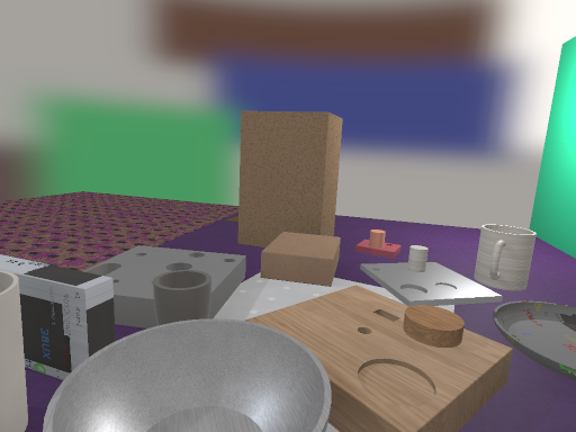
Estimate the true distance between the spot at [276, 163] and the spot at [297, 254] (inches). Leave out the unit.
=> 8.3
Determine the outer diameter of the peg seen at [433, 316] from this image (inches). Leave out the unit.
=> 1.9
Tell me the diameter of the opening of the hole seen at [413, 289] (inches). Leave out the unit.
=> 1.4
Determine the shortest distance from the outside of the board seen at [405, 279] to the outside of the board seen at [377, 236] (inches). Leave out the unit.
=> 2.2
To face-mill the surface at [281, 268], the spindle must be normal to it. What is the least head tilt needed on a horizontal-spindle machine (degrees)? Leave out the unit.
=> 0
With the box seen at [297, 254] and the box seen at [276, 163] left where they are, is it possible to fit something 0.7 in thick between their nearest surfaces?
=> No
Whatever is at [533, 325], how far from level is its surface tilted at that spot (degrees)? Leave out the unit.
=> 0
